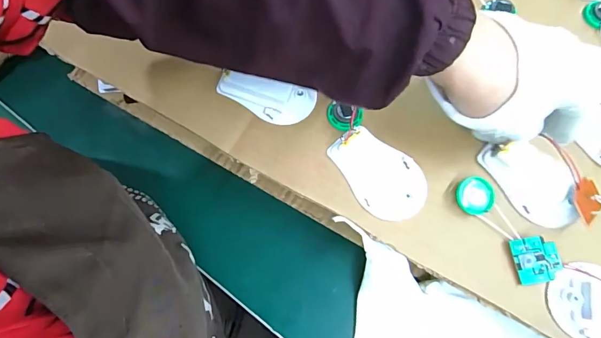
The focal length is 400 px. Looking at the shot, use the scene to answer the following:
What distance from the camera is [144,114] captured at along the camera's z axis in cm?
40.1

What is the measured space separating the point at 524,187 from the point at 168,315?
26.8cm

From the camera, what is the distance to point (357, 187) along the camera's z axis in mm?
309

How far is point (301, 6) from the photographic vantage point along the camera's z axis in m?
0.201

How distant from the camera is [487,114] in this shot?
229 mm

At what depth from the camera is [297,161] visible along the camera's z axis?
31.9 cm

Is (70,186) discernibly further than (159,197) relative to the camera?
No

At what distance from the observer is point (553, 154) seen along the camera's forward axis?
0.304 m

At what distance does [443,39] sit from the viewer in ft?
0.656

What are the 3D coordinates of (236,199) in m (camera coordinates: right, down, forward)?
(-0.061, 0.029, 0.380)

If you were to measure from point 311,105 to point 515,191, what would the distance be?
0.170 meters

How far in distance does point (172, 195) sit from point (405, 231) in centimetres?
21.5

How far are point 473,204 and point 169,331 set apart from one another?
227mm

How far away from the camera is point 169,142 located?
0.399m

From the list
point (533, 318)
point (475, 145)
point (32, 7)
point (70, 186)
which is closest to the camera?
point (32, 7)

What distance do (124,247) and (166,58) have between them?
0.603 feet

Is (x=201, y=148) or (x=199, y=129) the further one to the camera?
(x=201, y=148)

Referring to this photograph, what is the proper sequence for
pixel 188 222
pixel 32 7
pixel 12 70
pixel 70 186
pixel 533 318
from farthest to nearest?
1. pixel 12 70
2. pixel 188 222
3. pixel 533 318
4. pixel 70 186
5. pixel 32 7

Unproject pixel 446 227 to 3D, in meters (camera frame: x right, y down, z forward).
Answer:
(0.111, 0.044, 0.306)

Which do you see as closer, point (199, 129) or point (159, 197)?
point (199, 129)

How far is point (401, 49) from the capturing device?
200mm

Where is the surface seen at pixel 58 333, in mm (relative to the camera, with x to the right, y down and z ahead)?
(-112, 77, 185)

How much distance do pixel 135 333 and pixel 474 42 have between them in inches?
9.31
